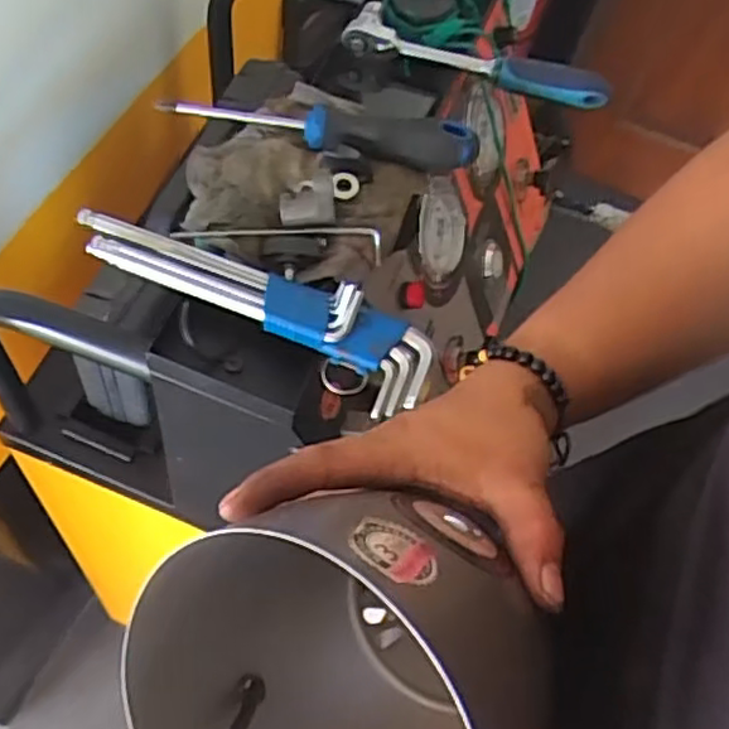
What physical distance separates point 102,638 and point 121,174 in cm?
81.3

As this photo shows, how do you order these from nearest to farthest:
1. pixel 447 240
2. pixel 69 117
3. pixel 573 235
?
pixel 447 240 → pixel 69 117 → pixel 573 235

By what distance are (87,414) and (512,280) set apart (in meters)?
0.40

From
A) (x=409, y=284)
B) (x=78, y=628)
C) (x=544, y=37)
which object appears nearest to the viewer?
(x=409, y=284)

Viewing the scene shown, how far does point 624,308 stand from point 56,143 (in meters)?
0.53

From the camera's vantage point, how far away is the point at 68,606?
1.17 metres

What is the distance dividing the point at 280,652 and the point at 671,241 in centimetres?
27.2

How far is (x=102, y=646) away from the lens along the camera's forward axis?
3.981 ft

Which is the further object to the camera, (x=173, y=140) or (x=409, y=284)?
(x=173, y=140)

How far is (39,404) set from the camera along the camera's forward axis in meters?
0.65

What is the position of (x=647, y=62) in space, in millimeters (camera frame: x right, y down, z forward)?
(527, -569, 1602)

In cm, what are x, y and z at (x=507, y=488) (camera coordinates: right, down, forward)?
(5.8, 5.2, 33.9)

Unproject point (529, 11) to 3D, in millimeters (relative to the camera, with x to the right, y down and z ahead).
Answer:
(264, -578, 1373)

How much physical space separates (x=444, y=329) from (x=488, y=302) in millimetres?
73

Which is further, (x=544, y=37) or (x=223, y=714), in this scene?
(x=544, y=37)

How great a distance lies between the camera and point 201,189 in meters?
0.51

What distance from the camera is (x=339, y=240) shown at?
0.48m

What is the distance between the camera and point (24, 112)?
642 mm

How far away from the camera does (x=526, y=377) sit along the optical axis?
389mm

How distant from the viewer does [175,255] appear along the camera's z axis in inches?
17.94

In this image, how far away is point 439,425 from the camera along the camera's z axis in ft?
1.18

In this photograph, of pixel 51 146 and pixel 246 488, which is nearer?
pixel 246 488

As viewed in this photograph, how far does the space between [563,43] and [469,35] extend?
0.99 m
